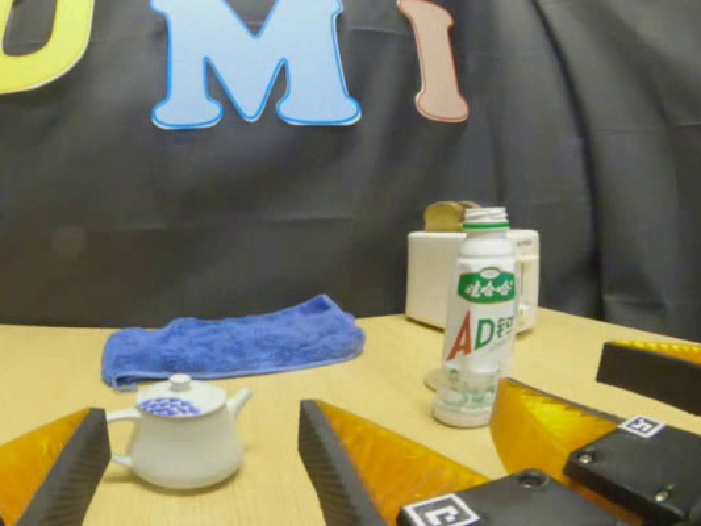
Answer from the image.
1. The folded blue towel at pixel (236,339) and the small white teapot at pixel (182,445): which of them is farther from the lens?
the folded blue towel
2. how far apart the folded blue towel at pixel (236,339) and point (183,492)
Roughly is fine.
around 12 inches
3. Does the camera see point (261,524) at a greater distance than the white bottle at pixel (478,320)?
no
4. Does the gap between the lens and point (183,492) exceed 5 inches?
yes
